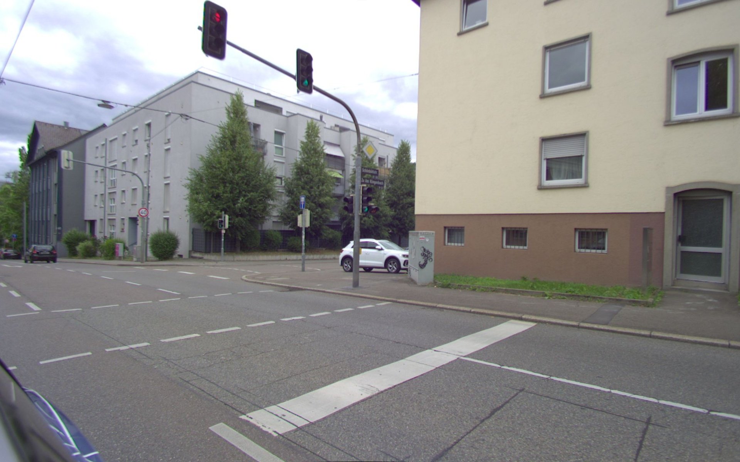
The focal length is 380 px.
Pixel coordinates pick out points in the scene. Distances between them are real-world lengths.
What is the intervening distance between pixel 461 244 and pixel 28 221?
263 feet

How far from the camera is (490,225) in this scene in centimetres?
1350

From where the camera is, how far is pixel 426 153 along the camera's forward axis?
602 inches

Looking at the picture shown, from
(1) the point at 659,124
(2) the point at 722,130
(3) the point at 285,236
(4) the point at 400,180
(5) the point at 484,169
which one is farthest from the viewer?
(4) the point at 400,180

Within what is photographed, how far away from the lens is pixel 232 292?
11.5m

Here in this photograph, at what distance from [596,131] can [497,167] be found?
3.04 metres

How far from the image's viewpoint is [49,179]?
49952 millimetres

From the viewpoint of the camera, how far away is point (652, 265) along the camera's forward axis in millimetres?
10456

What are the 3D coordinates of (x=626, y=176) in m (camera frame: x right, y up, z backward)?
(7.40, 1.44, -10.83)

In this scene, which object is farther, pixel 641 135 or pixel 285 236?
pixel 285 236

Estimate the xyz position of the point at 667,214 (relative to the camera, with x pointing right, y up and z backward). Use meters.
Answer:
(8.07, 0.40, -10.25)

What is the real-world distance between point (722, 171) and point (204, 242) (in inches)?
1060

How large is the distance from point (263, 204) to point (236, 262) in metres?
4.48

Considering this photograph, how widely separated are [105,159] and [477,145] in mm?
43863

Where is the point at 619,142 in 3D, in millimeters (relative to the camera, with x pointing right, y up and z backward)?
(7286, 2411, -10967)

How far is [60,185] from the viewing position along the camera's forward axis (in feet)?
151

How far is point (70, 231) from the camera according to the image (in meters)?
42.0

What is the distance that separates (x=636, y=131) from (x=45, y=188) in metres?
65.7

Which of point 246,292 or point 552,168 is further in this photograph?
point 552,168

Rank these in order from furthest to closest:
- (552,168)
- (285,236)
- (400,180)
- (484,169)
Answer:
(400,180)
(285,236)
(484,169)
(552,168)

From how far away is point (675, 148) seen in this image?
1015 centimetres

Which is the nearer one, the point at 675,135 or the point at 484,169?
the point at 675,135

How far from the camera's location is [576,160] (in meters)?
12.0
